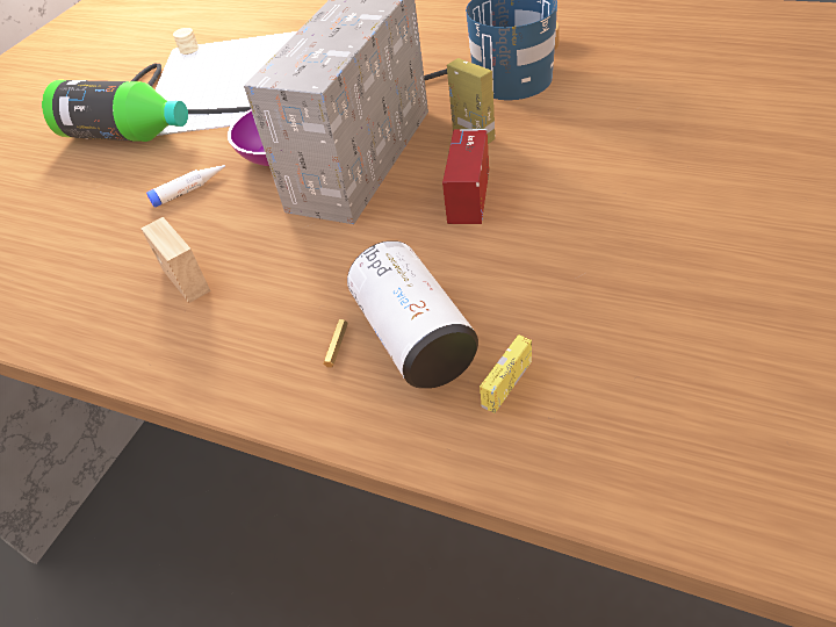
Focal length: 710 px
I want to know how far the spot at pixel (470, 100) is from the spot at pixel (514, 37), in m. 0.097
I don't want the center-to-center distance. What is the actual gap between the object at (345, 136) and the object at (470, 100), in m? 0.044
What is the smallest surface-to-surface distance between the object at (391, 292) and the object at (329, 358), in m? 0.019
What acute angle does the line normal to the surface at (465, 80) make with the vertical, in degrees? 90
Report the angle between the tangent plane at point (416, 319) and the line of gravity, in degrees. 75
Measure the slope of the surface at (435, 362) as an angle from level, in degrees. 90
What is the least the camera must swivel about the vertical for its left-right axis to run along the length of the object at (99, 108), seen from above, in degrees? 15
